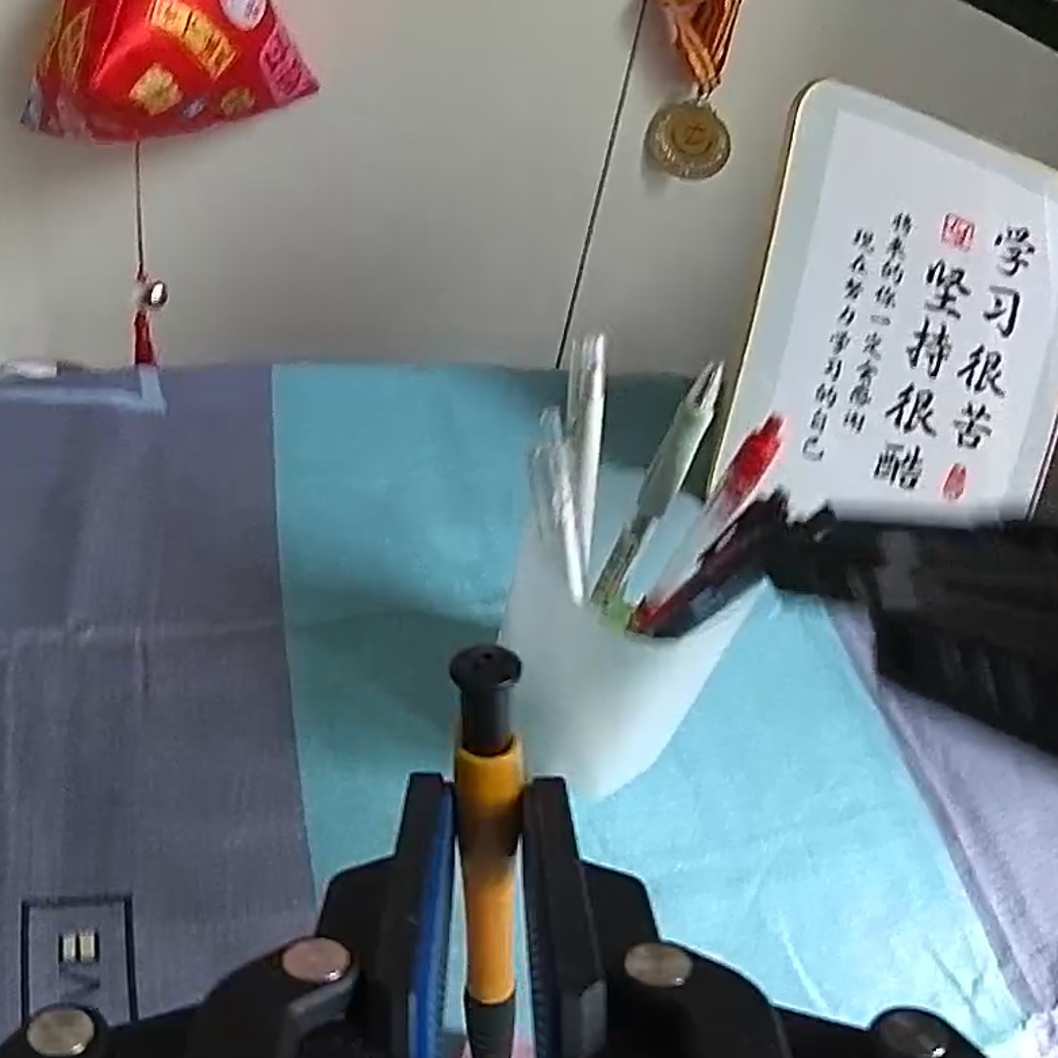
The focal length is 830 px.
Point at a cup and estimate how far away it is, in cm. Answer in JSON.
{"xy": [601, 694], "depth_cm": 25.5}
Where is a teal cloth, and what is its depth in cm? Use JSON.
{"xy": [781, 835], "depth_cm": 29.9}
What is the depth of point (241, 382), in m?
0.435
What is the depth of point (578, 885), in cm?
9.5
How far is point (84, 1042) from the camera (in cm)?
6.4
